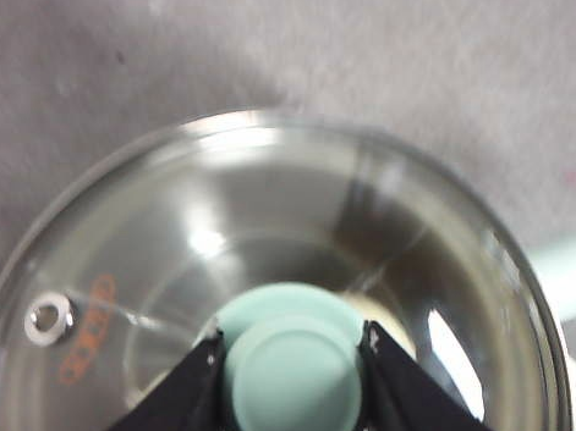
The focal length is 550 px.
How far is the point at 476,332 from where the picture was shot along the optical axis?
16.1 cm

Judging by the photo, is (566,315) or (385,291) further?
(566,315)

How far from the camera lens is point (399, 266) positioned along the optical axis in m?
0.174

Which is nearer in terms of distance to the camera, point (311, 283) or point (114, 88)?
point (311, 283)

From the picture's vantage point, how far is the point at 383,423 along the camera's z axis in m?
0.100

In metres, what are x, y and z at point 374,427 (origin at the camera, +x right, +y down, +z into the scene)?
(0.017, 0.041, 0.107)

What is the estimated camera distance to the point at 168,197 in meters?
0.159

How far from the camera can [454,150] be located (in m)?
0.324

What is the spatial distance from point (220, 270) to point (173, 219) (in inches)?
0.88

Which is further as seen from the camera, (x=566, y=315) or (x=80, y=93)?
(x=80, y=93)

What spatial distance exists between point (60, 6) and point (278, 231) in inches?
9.28

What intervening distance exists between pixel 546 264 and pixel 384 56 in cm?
18.1

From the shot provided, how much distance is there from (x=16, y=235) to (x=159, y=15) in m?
0.148

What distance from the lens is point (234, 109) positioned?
0.319 meters

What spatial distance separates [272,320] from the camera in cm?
11.0

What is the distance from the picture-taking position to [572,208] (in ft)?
1.056

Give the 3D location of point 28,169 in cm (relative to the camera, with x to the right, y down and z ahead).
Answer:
(-14.0, -2.5, 30.3)

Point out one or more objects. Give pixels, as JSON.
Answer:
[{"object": "glass lid", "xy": [140, 272]}]
